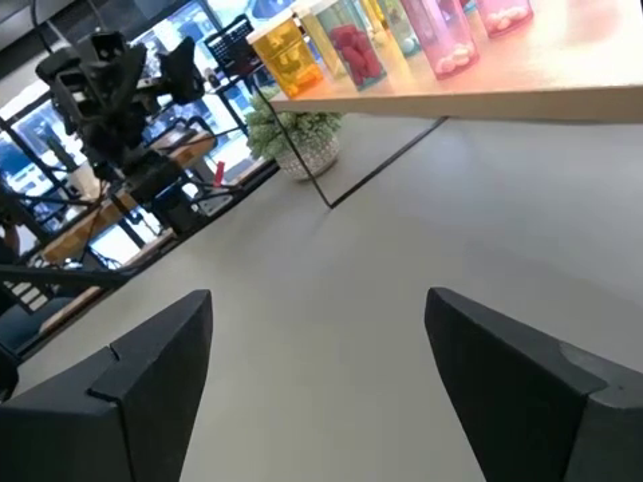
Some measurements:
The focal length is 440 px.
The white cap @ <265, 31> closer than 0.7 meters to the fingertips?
yes
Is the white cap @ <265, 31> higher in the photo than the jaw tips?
yes
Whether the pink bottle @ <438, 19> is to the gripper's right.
yes
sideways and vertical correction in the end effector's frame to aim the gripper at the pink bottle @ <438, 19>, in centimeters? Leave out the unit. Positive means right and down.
(6.0, -8.0)
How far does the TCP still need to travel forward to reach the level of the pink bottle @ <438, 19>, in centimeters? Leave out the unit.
13.2
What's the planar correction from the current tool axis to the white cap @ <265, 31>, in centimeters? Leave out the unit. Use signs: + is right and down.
(-3.0, -9.0)
